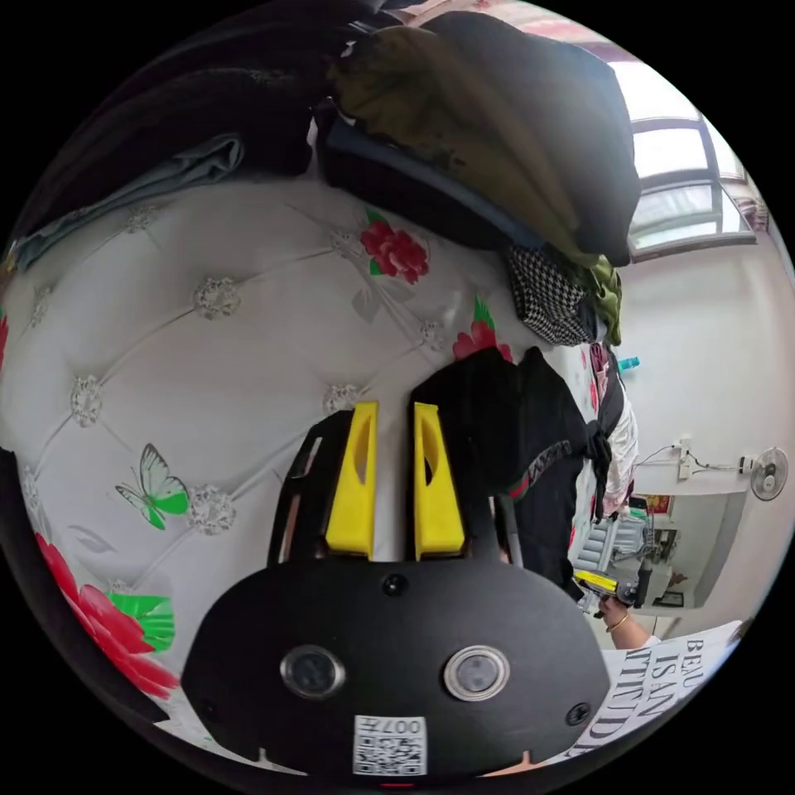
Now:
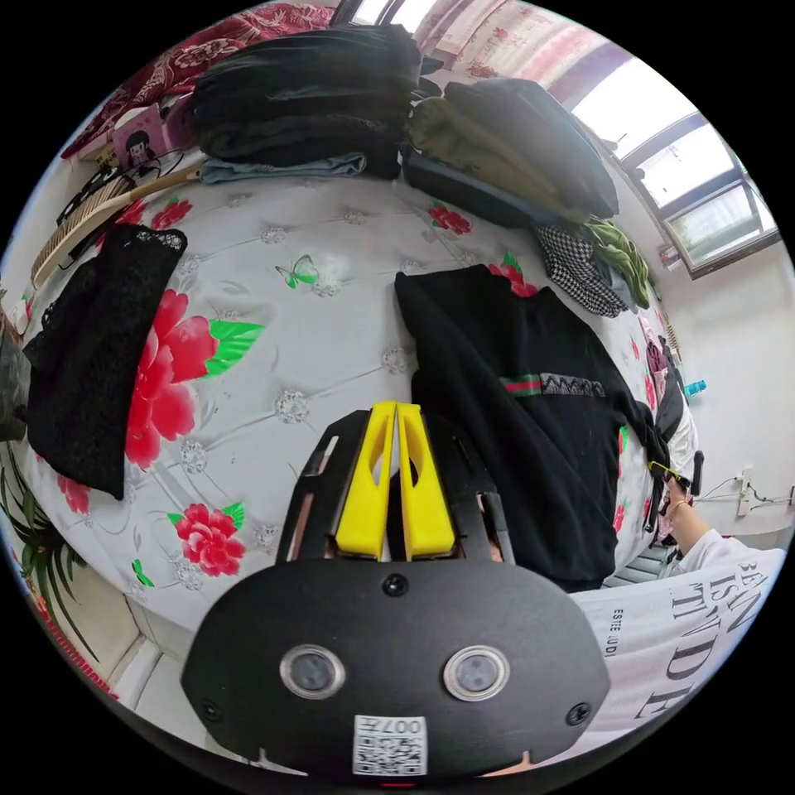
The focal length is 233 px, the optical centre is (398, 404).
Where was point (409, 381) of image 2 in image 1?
hidden
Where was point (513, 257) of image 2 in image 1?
[483, 304]
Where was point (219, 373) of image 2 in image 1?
[165, 647]
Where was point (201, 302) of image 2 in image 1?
out of view
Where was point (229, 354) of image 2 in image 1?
[158, 629]
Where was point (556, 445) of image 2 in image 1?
[522, 538]
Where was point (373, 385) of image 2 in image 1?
hidden
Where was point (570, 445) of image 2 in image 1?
[533, 525]
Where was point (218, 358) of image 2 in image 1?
[151, 634]
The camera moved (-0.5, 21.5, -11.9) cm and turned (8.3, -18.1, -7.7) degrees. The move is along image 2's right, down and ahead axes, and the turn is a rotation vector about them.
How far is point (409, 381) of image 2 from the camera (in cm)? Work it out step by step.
In image 1: hidden, so can't triangulate
Depth ≈ 26.9 cm
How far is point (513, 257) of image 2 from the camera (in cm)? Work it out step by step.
In image 1: (483, 304)
Lens distortion: too large to triangulate
Depth ≈ 38.1 cm
